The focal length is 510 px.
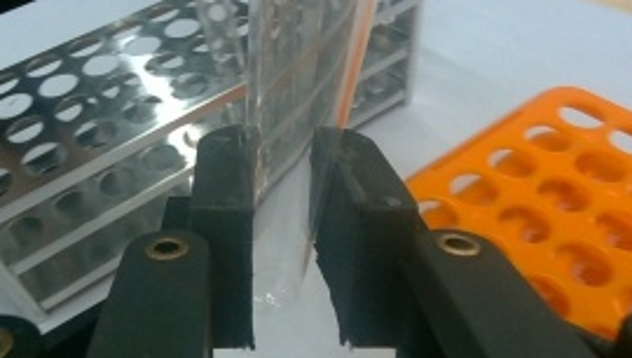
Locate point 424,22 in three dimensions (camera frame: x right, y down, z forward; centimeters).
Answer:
(7.8, -11.5, 38.7)

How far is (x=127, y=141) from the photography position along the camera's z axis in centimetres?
20.2

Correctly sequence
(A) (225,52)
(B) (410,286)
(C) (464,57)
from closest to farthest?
(B) (410,286) → (A) (225,52) → (C) (464,57)

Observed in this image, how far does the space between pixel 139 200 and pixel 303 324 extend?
91 mm

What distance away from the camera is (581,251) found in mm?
191

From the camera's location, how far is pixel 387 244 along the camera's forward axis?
80mm

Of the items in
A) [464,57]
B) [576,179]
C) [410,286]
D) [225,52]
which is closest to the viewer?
[410,286]

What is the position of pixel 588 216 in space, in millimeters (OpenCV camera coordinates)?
(97, 13, 199)

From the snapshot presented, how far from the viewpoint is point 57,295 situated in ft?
0.730

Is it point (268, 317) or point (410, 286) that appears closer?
point (410, 286)

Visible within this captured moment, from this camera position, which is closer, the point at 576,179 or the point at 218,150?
the point at 218,150

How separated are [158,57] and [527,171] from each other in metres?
0.174

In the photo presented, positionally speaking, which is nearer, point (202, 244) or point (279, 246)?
point (202, 244)

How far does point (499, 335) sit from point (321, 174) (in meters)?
0.036

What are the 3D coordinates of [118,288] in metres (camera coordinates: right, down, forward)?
(-0.025, 0.014, 0.061)

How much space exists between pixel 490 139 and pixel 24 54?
355 millimetres

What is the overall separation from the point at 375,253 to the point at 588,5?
0.382 metres

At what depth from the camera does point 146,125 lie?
20.8 cm

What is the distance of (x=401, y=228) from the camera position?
80 millimetres

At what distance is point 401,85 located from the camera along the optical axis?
311 millimetres

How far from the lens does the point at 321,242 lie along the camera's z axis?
0.097 metres

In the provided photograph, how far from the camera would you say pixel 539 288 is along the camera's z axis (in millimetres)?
183
